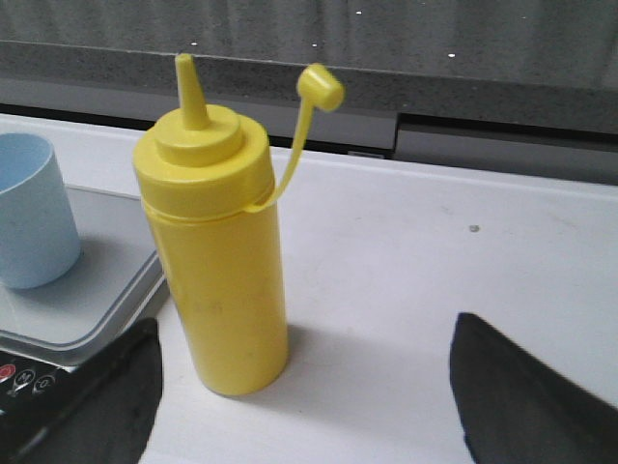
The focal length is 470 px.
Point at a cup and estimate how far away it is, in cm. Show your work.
Location: (40, 239)
Edge pixels: (40, 136), (40, 284)
Size in pixels = 284 - 136 = 148 px
Actual size ≈ 9.6 cm
Distance = focal length × actual size / size in pixels = 470 × 9.6 / 148 = 30.5 cm
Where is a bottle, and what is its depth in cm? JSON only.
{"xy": [203, 164], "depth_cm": 19.9}
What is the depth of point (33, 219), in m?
0.285
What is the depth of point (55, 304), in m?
0.313
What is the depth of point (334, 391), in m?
0.296
